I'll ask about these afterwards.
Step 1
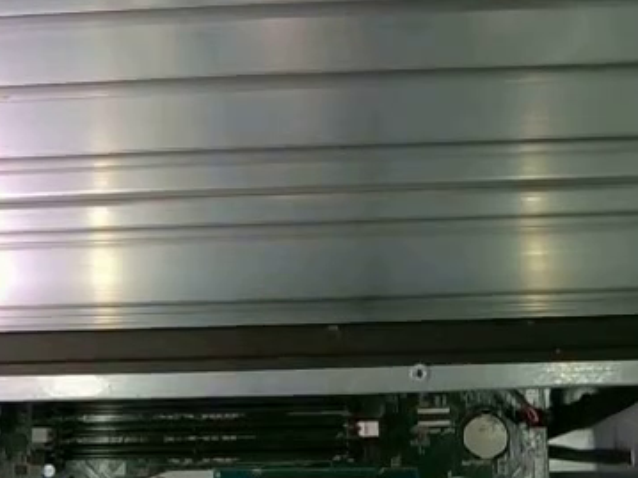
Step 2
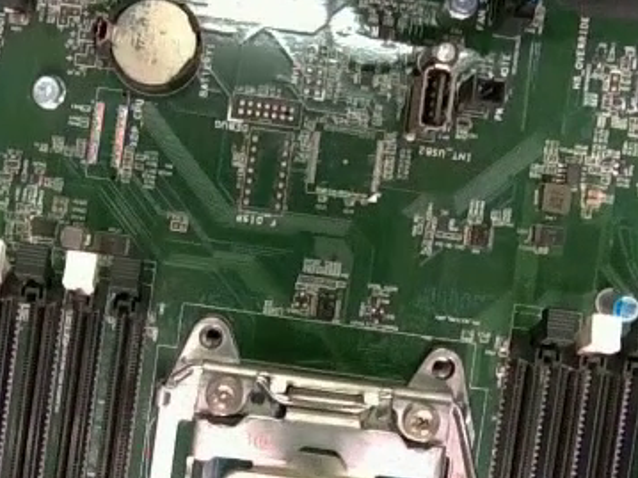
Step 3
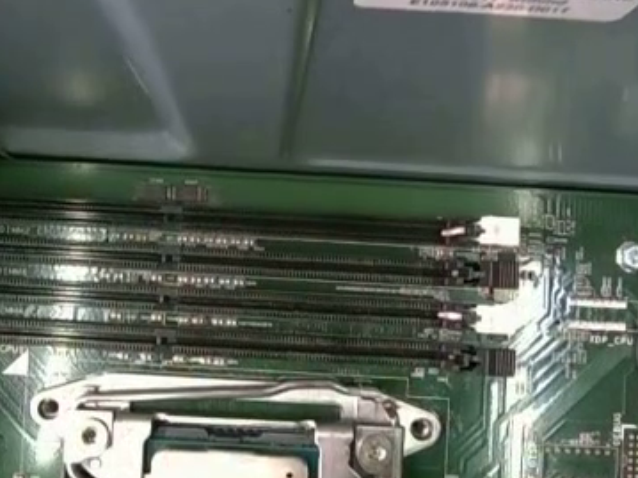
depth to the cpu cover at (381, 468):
17.2 cm.
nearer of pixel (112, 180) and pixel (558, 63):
Pixel (558, 63).
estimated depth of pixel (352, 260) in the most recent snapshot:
17.8 cm.
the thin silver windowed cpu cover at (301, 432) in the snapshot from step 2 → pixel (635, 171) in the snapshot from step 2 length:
10.2 cm.
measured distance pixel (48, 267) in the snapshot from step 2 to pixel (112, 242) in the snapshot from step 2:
1.8 cm.
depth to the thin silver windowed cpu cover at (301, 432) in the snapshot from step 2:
16.1 cm.
